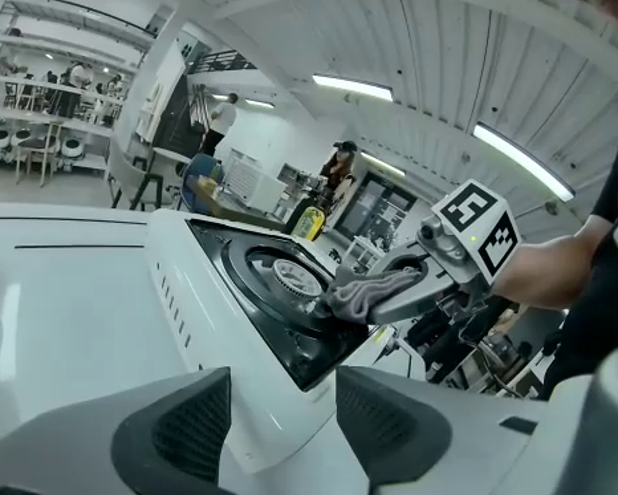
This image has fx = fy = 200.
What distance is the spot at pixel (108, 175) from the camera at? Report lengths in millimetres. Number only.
1863
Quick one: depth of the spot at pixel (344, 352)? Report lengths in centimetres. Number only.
14.5
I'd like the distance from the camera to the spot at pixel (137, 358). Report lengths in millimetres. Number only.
126
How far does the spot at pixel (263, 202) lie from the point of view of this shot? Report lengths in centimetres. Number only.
148.8
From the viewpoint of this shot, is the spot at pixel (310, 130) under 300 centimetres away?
no
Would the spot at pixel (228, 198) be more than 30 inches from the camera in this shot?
yes
